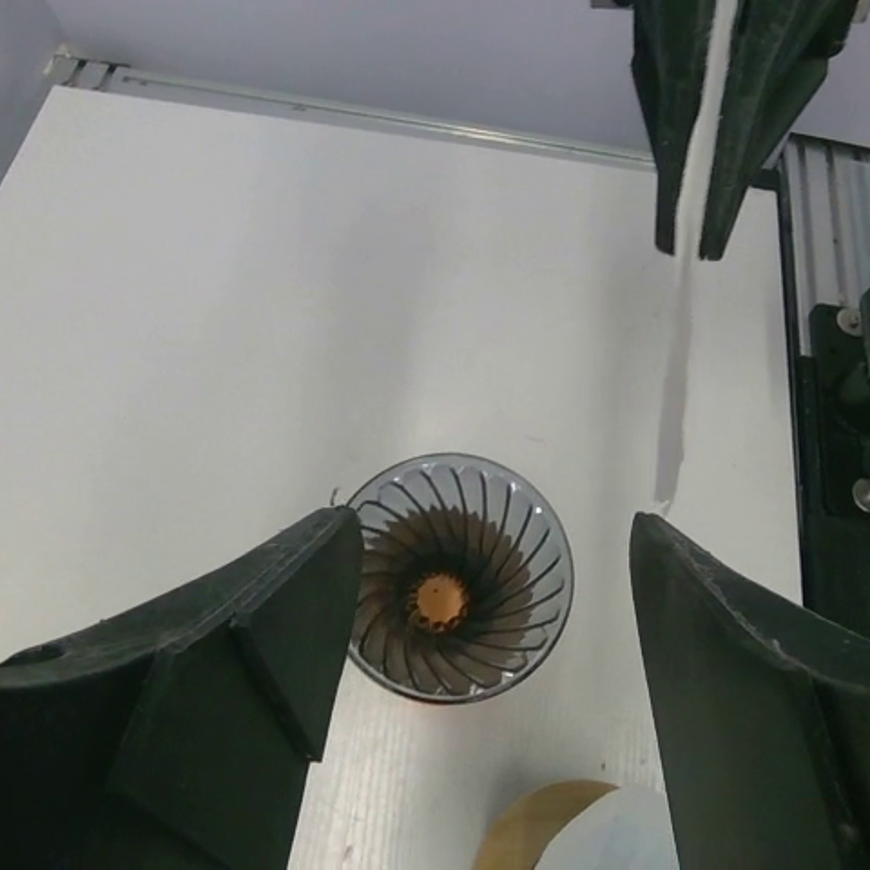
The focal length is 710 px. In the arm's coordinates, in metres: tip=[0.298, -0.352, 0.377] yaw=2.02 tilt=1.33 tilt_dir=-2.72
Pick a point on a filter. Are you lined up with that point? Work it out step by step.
Filter: at (466, 579)
Going straight down, the gripper lands at: (467, 655)
Offset right in the image ~ -0.001 m
Offset up in the image ~ 0.044 m
Image right, in the arm's axes = (cos(yaw), sin(yaw)) = (cos(2.02), sin(2.02)) = (-0.434, 0.901)
Image up, in the arm's axes = (-sin(yaw), cos(yaw)) = (-0.901, -0.434)
Move = offset right * image right + offset up * image up = -0.001 * (-0.434, 0.901) + 0.044 * (-0.901, -0.434) = (-0.039, -0.020) m
Target = tip + move = (0.298, -0.352) + (-0.039, -0.020) = (0.259, -0.372) m
Distance to move = sqrt((-0.039)**2 + (-0.020)**2) = 0.044 m
Lined up (within 0.02 m)? 0.044 >= 0.02, so no
